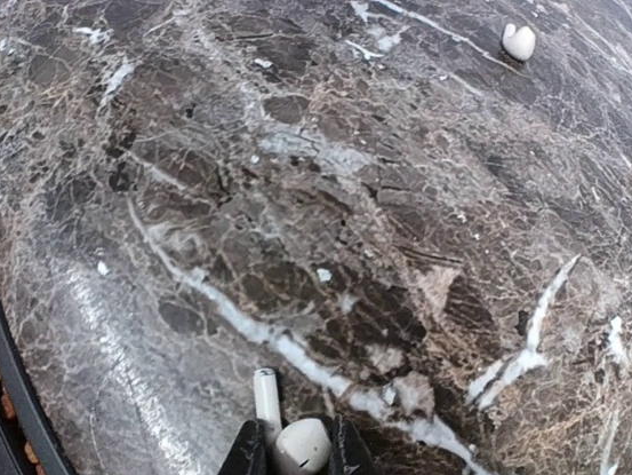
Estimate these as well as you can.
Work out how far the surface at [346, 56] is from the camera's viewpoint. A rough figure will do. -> approx. 160 millimeters
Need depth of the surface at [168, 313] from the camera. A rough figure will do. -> approx. 109 millimeters
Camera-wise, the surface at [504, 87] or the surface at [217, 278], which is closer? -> the surface at [217, 278]
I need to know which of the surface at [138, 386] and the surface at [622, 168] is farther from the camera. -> the surface at [622, 168]
